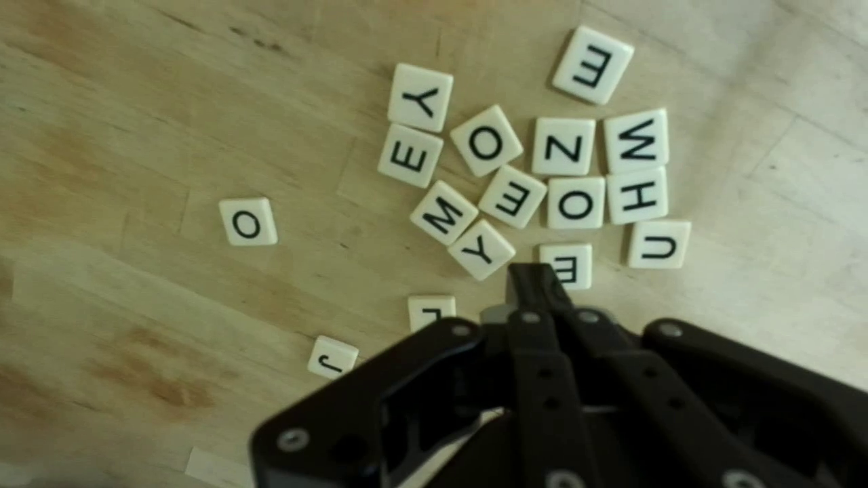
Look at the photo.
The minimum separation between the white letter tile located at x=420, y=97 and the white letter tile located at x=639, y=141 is 5.1 cm.
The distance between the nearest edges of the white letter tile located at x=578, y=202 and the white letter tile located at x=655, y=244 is 1.2 cm.
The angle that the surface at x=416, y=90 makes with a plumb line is 89 deg.
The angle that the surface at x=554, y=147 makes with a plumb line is 88 deg.
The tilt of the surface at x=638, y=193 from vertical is 89 deg.
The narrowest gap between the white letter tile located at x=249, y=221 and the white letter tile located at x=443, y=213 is 5.3 cm.
